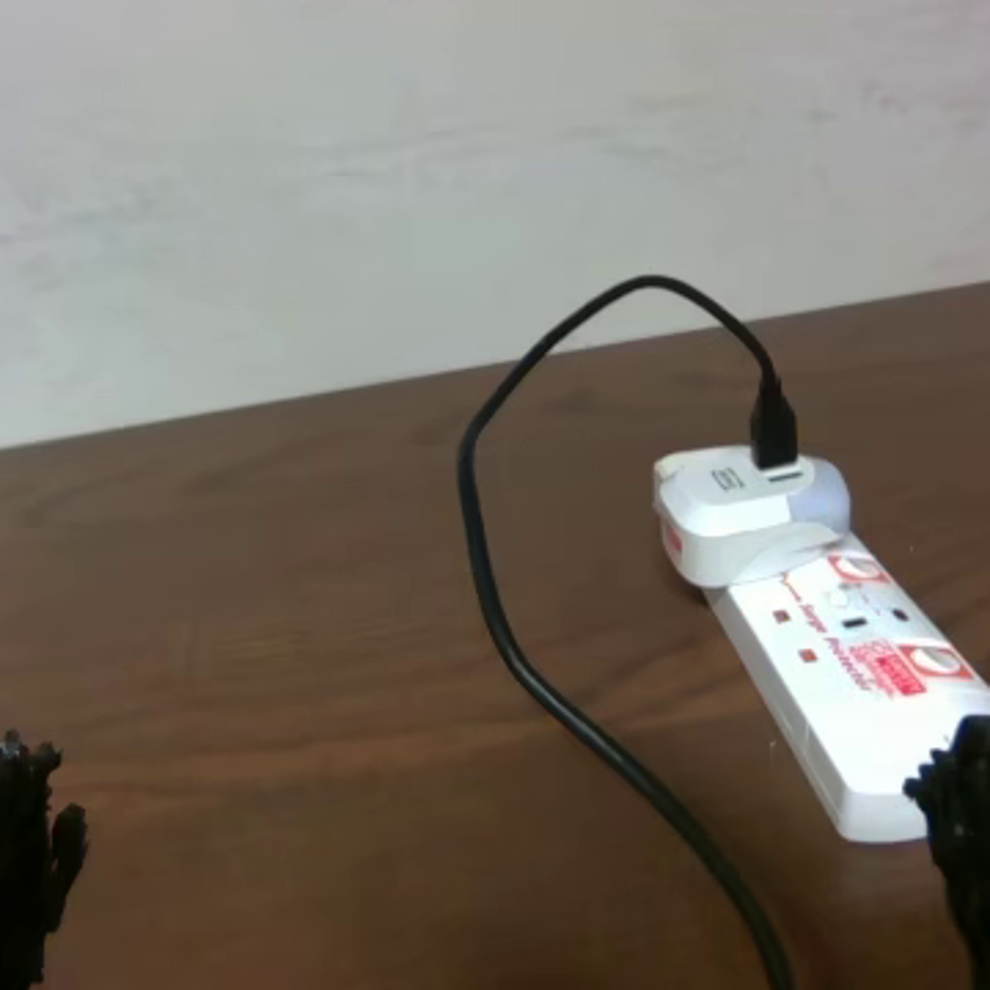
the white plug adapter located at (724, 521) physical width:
7.1 centimetres
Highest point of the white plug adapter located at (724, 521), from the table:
6.1 centimetres
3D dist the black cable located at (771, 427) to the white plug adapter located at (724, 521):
4.3 centimetres
